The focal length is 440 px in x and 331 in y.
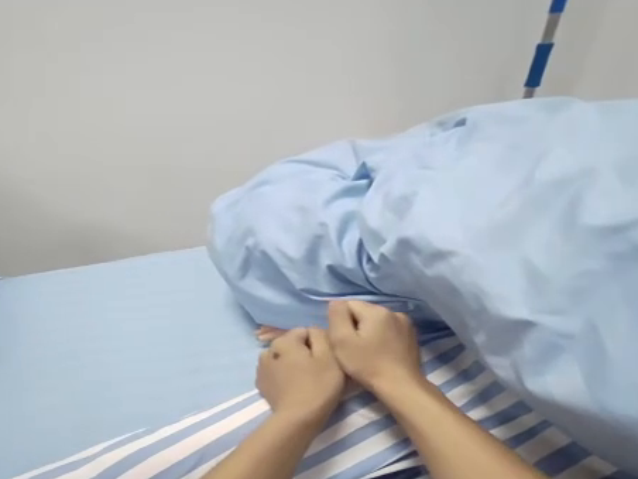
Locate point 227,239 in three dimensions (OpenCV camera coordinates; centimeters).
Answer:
(-10.8, 0.1, 53.1)

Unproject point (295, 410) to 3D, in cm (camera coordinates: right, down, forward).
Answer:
(-1.5, 14.9, 26.7)

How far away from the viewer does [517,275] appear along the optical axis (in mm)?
258

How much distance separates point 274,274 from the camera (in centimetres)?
49.1

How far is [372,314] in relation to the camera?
1.114 feet

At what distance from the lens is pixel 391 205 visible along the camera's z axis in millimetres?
374

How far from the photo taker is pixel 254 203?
52.1 cm

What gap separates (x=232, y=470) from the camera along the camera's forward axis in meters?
0.20

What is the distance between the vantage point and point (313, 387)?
29.7cm

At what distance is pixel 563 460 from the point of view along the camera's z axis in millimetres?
278

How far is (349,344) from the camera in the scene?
328 mm
